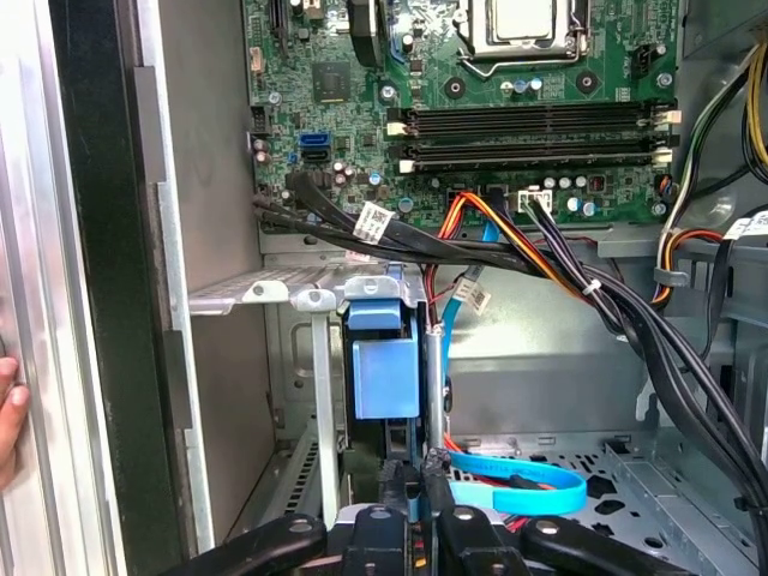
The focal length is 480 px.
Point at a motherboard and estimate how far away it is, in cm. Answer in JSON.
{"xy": [409, 102], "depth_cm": 27.5}
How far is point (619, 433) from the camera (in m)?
0.32
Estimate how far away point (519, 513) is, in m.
0.16
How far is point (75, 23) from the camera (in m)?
0.13
